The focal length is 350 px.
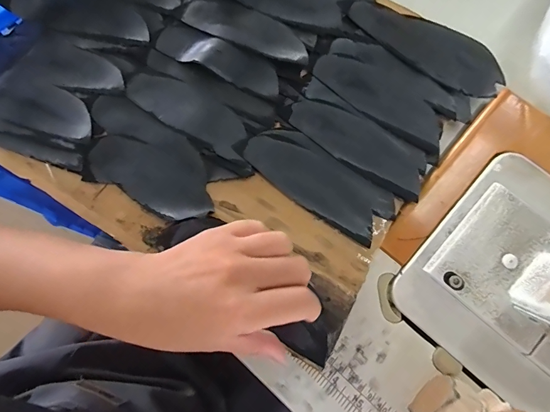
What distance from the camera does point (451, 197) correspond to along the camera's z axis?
314mm

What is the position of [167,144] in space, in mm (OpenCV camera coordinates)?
(-99, -56, 322)

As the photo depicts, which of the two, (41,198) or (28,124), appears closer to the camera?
(28,124)

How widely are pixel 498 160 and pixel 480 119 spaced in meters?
0.044

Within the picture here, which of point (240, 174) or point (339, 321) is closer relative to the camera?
point (339, 321)

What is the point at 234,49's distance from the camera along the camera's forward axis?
0.345 metres

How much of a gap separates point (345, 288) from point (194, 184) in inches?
6.27

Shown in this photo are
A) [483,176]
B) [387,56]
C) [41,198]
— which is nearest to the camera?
[483,176]

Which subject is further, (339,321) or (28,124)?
(28,124)

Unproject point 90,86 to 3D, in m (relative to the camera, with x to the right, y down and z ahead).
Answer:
(-0.176, -0.113, 0.332)

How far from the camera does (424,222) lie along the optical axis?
1.023 feet

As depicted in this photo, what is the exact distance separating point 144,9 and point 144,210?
0.212 metres

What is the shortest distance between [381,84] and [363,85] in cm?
1.7

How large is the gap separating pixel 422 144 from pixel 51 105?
348 millimetres

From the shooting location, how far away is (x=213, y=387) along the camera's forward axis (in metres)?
0.437

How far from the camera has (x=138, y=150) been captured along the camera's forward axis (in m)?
0.320

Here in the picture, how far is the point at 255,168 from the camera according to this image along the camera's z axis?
0.318 m

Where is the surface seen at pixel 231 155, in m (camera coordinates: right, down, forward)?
(-0.039, -0.046, 0.318)

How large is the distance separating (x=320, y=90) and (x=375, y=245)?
0.518ft

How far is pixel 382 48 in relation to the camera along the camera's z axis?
1.163ft

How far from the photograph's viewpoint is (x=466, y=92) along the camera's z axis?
34.5cm

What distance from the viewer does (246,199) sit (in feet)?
1.038

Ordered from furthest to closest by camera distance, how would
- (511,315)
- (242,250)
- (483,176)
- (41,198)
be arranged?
1. (41,198)
2. (483,176)
3. (511,315)
4. (242,250)
